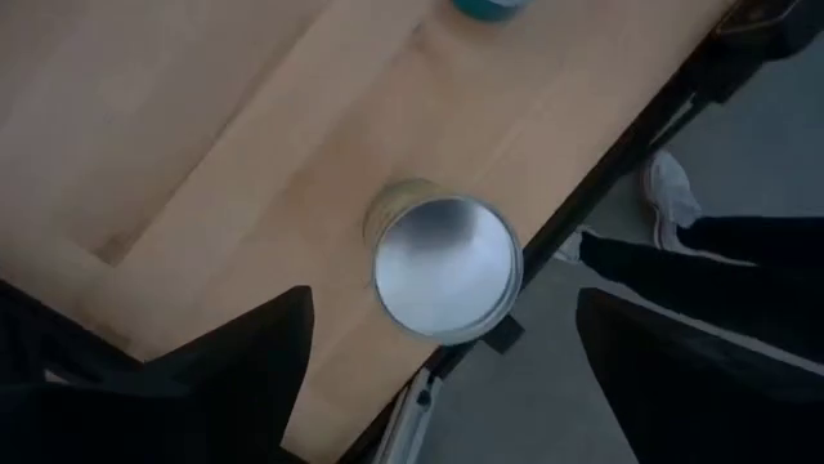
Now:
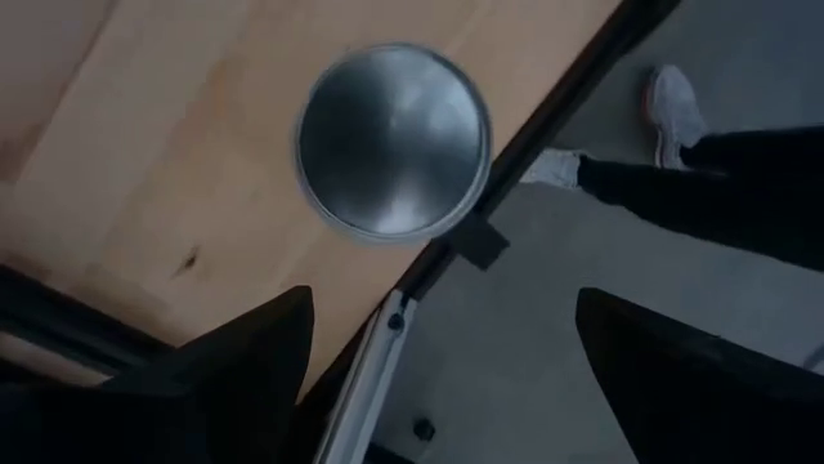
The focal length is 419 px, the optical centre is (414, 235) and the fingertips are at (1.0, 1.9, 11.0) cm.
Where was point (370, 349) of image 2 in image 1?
[401, 421]
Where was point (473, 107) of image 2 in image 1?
[508, 245]
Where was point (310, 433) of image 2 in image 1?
out of view
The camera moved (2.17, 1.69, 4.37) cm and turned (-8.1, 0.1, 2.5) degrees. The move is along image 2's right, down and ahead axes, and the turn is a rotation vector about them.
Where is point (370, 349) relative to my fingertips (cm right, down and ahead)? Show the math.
Same point in image 1: (401, 421)
Lens distortion: small
With the camera's turn undone = (401, 421) rotated by (8.1, -0.1, -2.5) degrees = (407, 354)
Parallax in x = 407 − 370 = 37 px
Pixels from centre = 407 − 414 = -7 px
Depth = (focal length × move right − pixels from centre × move ahead) / parallax = (419 × 2.17 − (-7) × 4.37) / 37 = (909.23 − (-30.59)) / 37 = 939.82 / 37 = 25.4 cm
Right of the camera = (x − centre x) × depth / focal length = (370 − 414) × 25.4 / 419 = -2.7 cm
Down from the camera = (y − centre y) × depth / focal length = (349 − 235) × 25.4 / 419 = 6.9 cm
From the fingertips = (right, down, depth) − fingertips = (-2.7, 6.9, 25.4) − (1.0, 1.9, 11.0) = (-3.7, 5.0, 14.4) cm
Is that point where the fingertips would close? no
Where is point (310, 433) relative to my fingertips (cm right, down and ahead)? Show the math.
Same point in image 1: out of view, so can't triangulate
Depth ≈ 25.7 cm
Right of the camera = (x − centre x) × depth / focal length = (310 − 414) × 25.7 / 419 = -6.4 cm
Down from the camera = (y − centre y) × depth / focal length = (433 − 235) × 25.7 / 419 = 12.1 cm
From the fingertips = (right, down, depth) − fingertips = (-6.4, 12.1, 25.7) − (1.0, 1.9, 11.0) = (-7.4, 10.2, 14.7) cm
Is that point where the fingertips would close? no
